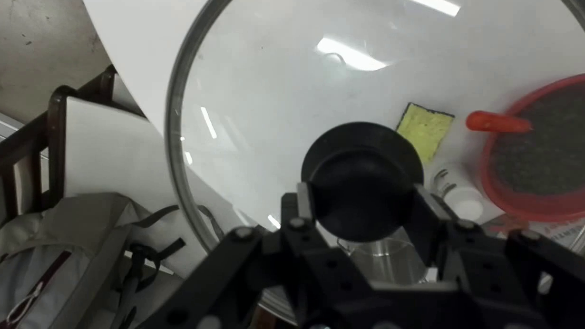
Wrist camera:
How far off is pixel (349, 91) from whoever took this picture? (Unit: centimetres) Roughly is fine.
About 39 cm.
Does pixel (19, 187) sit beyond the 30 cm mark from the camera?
yes
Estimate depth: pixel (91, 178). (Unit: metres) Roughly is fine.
0.70 m from the camera.
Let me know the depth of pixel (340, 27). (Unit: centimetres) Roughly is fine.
36 cm or so.
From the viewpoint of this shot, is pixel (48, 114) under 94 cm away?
yes
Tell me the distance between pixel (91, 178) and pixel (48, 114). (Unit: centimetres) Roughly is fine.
The distance is about 16 cm.
